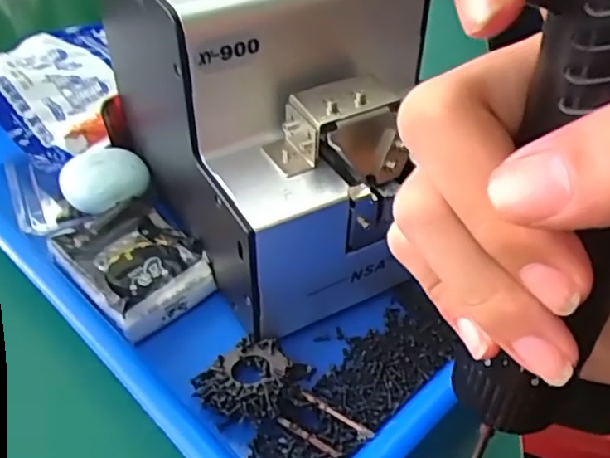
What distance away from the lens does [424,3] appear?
0.964ft

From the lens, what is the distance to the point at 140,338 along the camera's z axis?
0.981ft

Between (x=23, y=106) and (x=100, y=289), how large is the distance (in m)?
0.164

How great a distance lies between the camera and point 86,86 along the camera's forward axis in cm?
40.8

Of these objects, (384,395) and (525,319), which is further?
(384,395)

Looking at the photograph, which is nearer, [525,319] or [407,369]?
[525,319]

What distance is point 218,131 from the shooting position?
274 mm

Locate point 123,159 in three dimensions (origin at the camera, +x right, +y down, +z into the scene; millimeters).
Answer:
(-105, -40, 362)

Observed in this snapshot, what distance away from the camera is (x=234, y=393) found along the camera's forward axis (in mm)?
266

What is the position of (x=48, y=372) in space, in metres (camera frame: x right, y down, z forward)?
(-0.173, 0.096, 0.419)

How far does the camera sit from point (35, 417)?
16.21 inches

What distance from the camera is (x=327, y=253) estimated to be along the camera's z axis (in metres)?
0.278

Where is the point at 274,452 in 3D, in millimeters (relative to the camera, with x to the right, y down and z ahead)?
(-13, 94, 262)

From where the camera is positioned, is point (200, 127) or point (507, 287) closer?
point (507, 287)

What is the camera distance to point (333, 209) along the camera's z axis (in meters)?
0.261

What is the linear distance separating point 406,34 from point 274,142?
3.27 inches

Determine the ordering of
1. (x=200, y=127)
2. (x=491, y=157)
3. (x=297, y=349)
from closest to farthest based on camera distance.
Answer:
(x=491, y=157), (x=200, y=127), (x=297, y=349)

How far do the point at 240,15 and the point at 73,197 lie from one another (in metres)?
0.159

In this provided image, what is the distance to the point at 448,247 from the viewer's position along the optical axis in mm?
149

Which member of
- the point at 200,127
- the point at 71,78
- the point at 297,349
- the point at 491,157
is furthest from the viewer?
the point at 71,78

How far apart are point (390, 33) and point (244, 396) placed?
17.9cm

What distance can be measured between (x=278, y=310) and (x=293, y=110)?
9.1cm

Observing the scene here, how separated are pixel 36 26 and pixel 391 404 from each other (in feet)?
3.694
